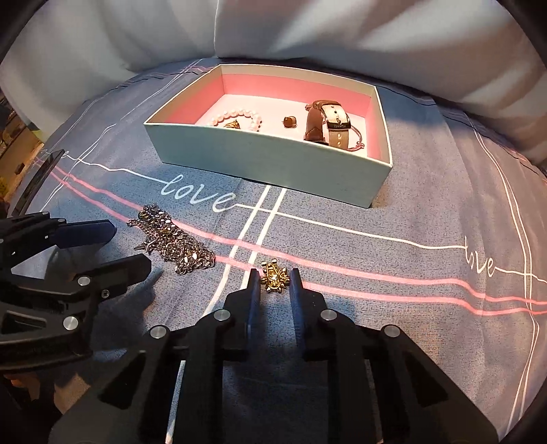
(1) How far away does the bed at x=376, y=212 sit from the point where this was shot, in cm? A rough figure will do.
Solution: 15 centimeters
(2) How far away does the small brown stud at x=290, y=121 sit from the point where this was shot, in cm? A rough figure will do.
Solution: 21 centimeters
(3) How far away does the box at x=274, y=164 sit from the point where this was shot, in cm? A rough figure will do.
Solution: 15 centimeters
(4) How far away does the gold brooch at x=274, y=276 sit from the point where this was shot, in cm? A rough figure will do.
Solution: 13 centimeters
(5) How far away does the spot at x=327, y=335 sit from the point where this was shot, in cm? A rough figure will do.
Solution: 7 centimeters
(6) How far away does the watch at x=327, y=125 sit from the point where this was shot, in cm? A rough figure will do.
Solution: 13 centimeters
